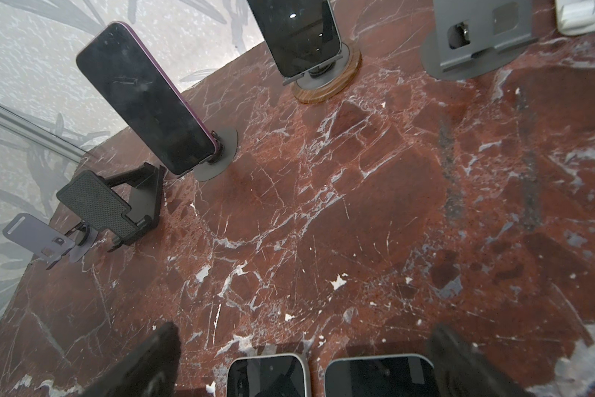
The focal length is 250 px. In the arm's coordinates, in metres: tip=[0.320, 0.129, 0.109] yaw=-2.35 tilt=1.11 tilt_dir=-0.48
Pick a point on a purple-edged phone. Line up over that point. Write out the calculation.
Purple-edged phone: pixel (116, 62)
Going straight down, the gripper lands at: (374, 345)
Error right in the image ~ -0.180 m
Error up in the image ~ 0.232 m
Image right, in the arm's axes = (cos(yaw), sin(yaw)) = (cos(-2.35), sin(-2.35)) = (-0.703, -0.711)
Image up, in the arm's axes = (-sin(yaw), cos(yaw)) = (0.711, -0.703)
Move = error right * image right + error up * image up = -0.180 * (-0.703, -0.711) + 0.232 * (0.711, -0.703) = (0.291, -0.035) m
Goal = tip + move = (0.320, 0.129) + (0.291, -0.035) = (0.611, 0.094) m
Length of the move = sqrt(0.291**2 + (-0.035)**2) = 0.293 m
Lined up before the move (within 0.02 m)? 0.293 >= 0.02, so no
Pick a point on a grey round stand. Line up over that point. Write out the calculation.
Grey round stand: pixel (207, 173)
Going straight down, the gripper lands at: (374, 345)
Error right in the image ~ -0.198 m
Error up in the image ~ 0.199 m
Image right, in the arm's axes = (cos(yaw), sin(yaw)) = (cos(-2.35), sin(-2.35)) = (-0.703, -0.711)
Image up, in the arm's axes = (-sin(yaw), cos(yaw)) = (0.711, -0.703)
Move = error right * image right + error up * image up = -0.198 * (-0.703, -0.711) + 0.199 * (0.711, -0.703) = (0.281, 0.001) m
Goal = tip + move = (0.320, 0.129) + (0.281, 0.001) = (0.601, 0.130) m
Length of the move = sqrt(0.281**2 + 0.001**2) = 0.281 m
Lined up before the move (within 0.02 m)? 0.281 >= 0.02, so no
